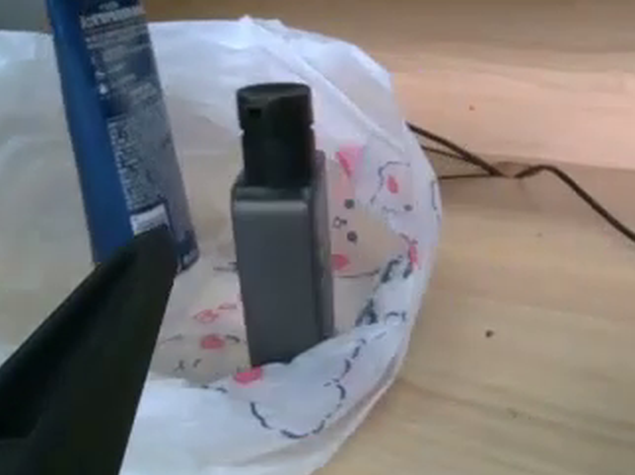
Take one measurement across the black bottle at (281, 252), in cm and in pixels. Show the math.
True span ≈ 12.0 cm
Endpoints: (270, 83), (289, 358)
Span in pixels = √((289 − 270)² + (358 − 83)²) = 276 px
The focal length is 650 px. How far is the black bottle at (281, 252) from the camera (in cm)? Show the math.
Depth = focal length × true span ÷ span in pixels = 650 × 12.0 ÷ 276 = 28.3 cm
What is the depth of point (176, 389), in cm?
27.2
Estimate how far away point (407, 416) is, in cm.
29.9
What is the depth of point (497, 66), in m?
0.594
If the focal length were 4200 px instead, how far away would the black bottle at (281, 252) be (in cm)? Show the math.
Depth = focal length × true span ÷ span in pixels = 4200 × 12.0 ÷ 276 = 182.6 cm
